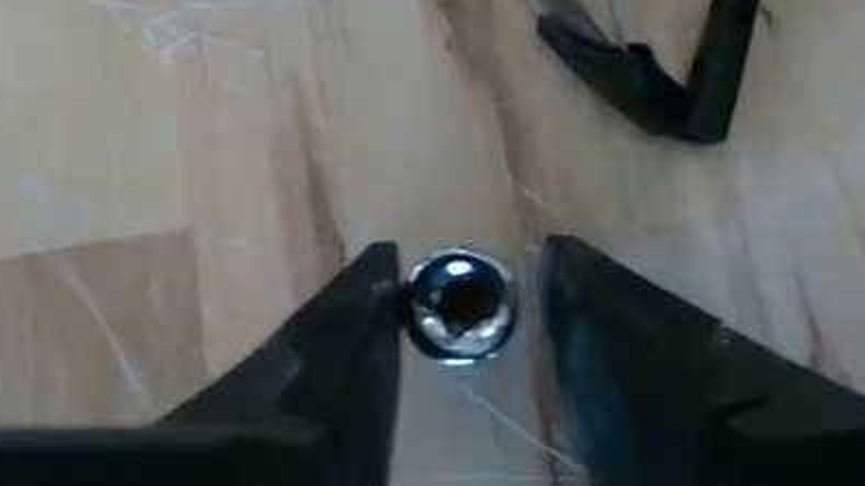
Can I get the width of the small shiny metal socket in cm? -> From the image, the width of the small shiny metal socket is estimated at 1.5 cm.
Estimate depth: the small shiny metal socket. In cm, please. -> Looking through the camera, the small shiny metal socket is about 9.5 cm away.
